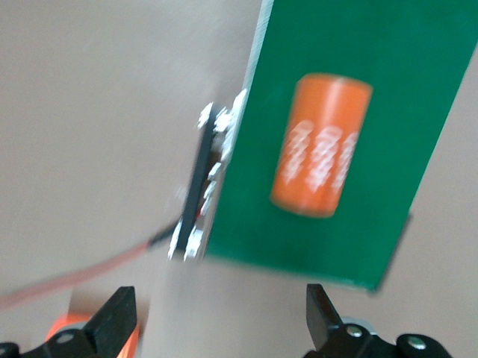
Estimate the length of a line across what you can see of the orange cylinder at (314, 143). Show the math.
Real span ≈ 4.9 cm
Opposite edges: (285, 136), (352, 153)
Span in the image = √((352 − 285)² + (153 − 136)²) = 69 px
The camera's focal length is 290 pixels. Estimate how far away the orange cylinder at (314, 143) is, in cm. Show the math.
Distance = focal length × real span ÷ span in the image = 290 × 4.9 ÷ 69 = 20.6 cm
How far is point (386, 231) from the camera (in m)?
0.23
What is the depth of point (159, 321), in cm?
32.1
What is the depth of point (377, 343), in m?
0.10
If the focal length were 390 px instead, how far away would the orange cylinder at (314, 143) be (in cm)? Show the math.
Distance = focal length × real span ÷ span in the image = 390 × 4.9 ÷ 69 = 27.7 cm
